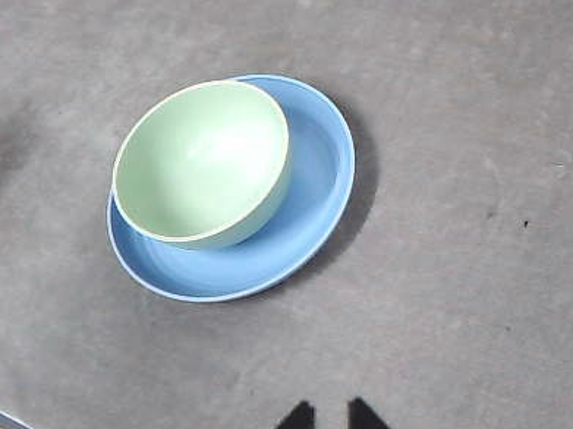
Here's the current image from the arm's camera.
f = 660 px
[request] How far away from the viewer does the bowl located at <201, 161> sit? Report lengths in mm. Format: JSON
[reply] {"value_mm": 531}
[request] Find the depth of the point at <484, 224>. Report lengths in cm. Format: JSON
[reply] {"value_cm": 44.5}
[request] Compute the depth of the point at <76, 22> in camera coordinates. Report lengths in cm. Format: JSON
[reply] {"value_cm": 69.8}
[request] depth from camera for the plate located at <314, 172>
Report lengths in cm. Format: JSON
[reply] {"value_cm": 49.9}
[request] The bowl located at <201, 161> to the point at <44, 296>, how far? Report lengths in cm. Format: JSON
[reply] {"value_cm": 16.5}
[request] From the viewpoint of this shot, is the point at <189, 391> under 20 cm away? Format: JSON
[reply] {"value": false}
